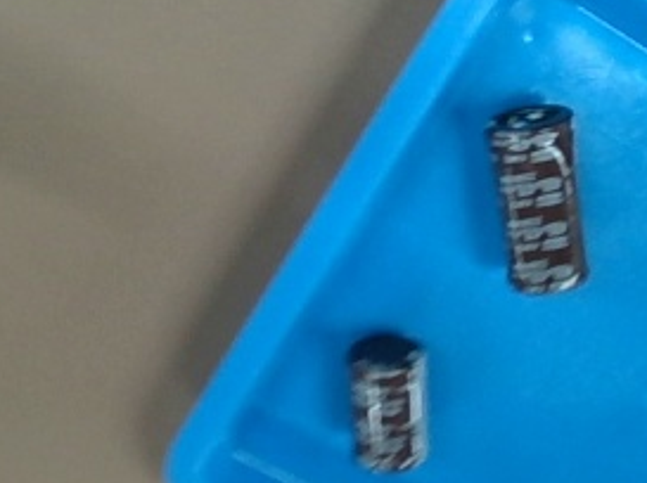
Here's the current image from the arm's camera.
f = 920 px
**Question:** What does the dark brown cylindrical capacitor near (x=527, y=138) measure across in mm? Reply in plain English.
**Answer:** My estimate is 25 mm.

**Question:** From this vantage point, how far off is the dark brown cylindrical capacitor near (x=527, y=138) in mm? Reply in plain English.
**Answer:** Somewhere near 301 mm.

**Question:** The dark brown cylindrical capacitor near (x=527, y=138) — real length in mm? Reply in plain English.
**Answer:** I'd say 65 mm.

